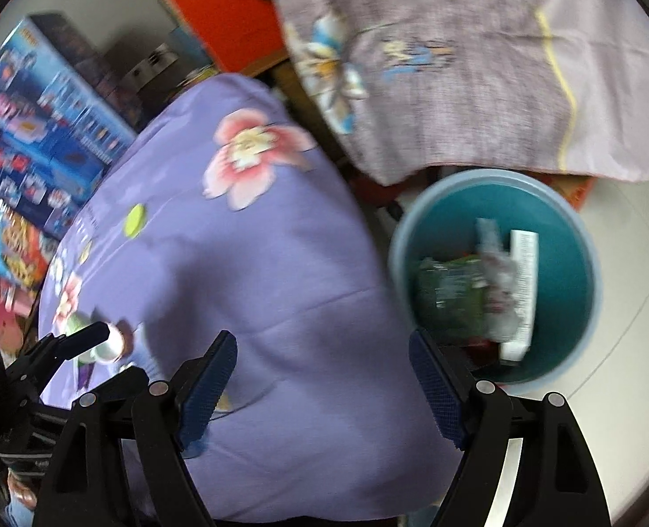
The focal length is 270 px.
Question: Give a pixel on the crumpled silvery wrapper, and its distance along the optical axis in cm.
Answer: (495, 270), 24 centimetres

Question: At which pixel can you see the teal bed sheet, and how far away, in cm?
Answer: I don't see any teal bed sheet in this image.

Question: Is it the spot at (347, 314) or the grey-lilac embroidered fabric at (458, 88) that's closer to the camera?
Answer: The spot at (347, 314).

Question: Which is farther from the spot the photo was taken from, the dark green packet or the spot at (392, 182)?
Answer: That's the spot at (392, 182).

